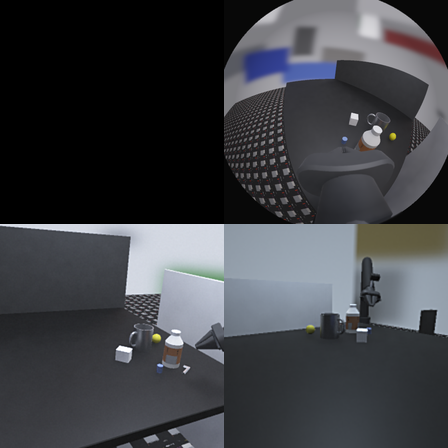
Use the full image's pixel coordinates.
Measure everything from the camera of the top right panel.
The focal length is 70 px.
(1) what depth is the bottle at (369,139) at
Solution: Roughly 18.2 centimetres
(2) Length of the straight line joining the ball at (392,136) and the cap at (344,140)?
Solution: Roughly 25.1 centimetres
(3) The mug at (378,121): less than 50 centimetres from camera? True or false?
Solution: True
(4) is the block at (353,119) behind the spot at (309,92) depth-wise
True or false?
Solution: False
